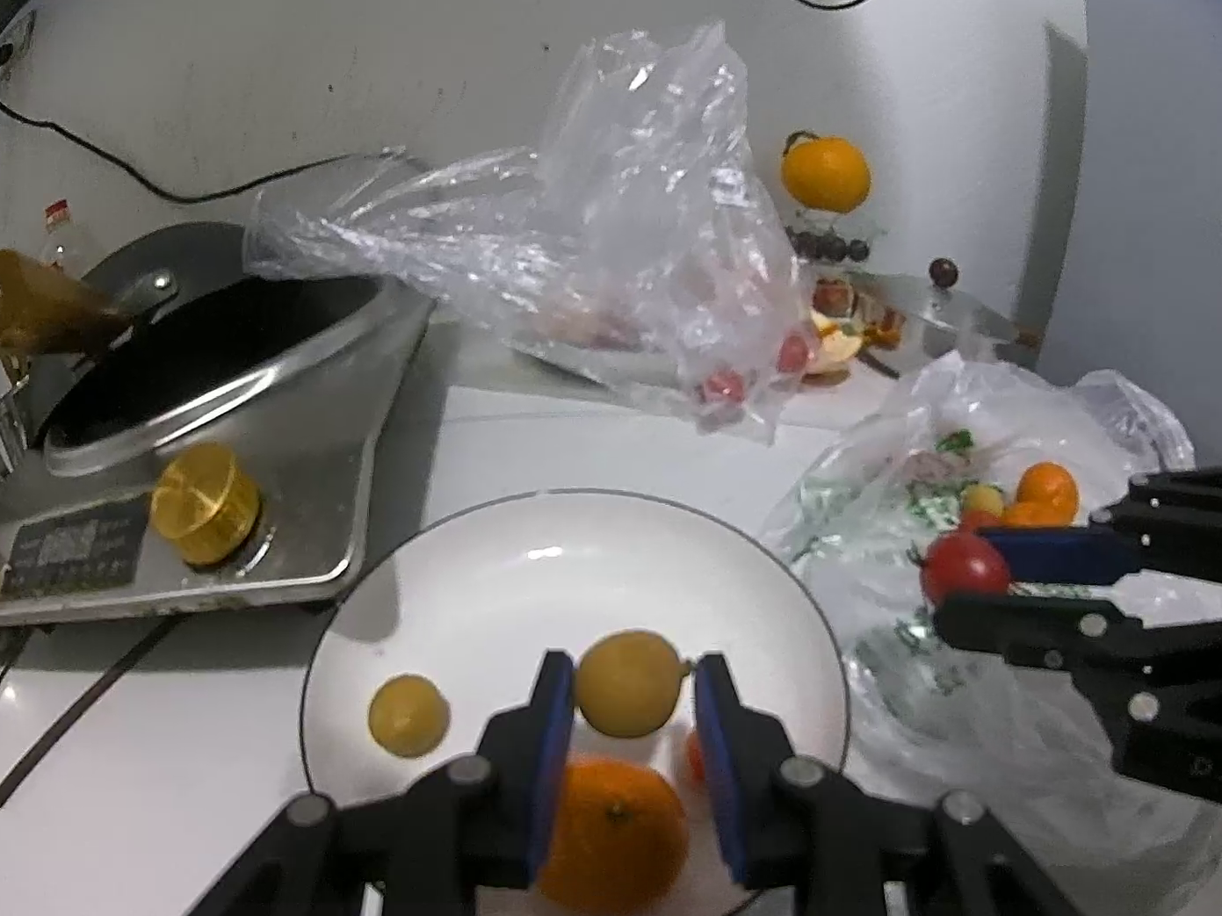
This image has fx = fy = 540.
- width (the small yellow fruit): 2 cm.
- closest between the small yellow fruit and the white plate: The small yellow fruit.
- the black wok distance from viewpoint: 19 cm.
